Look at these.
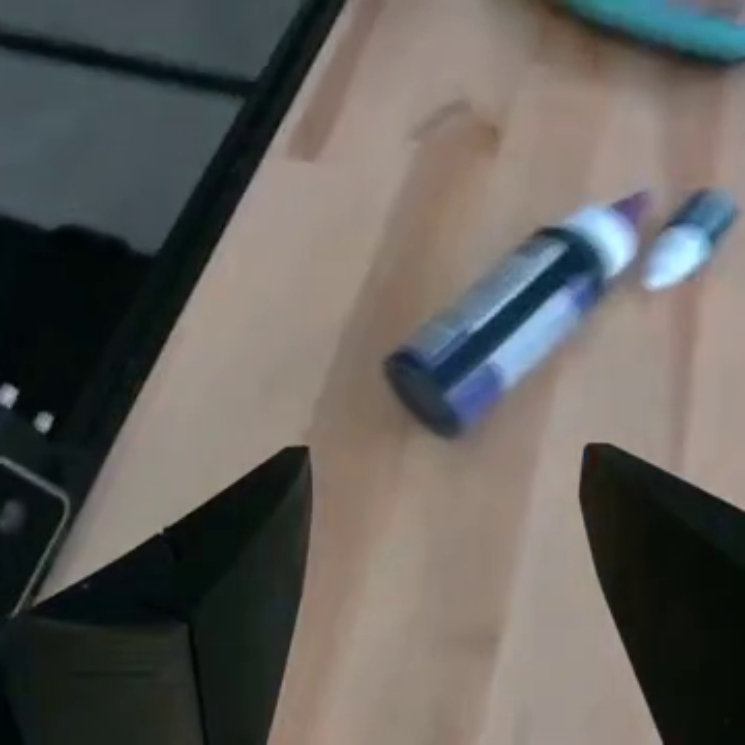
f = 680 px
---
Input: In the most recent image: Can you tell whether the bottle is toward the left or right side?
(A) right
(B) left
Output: (A)
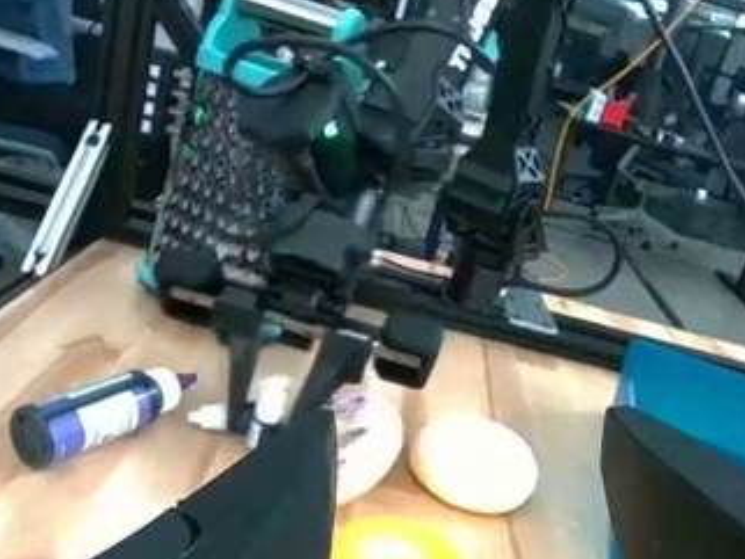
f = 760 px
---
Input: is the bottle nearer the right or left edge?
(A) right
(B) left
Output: (B)
